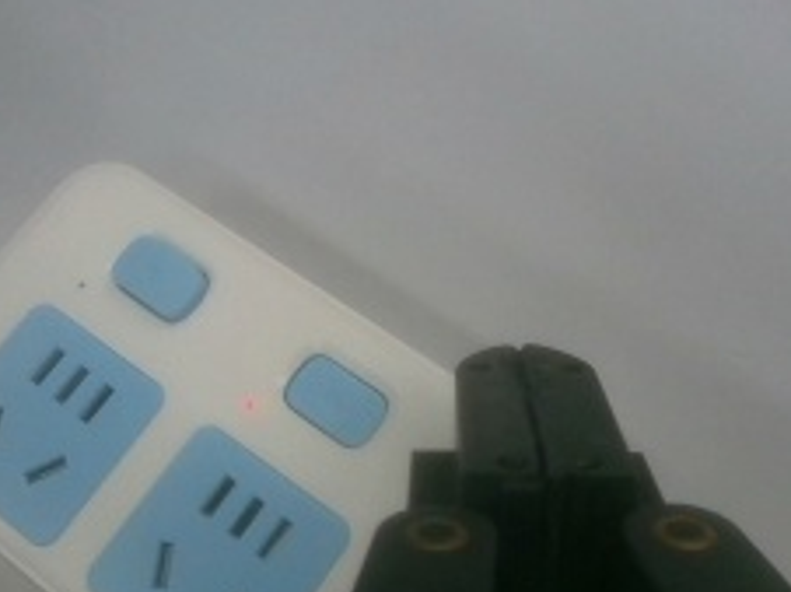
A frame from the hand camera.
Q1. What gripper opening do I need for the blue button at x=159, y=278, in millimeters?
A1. 12 mm

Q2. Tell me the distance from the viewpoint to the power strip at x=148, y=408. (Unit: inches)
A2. 5.4 in

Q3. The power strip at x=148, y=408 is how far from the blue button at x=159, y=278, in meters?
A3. 0.025 m

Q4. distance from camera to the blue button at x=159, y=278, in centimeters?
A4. 14.3 cm

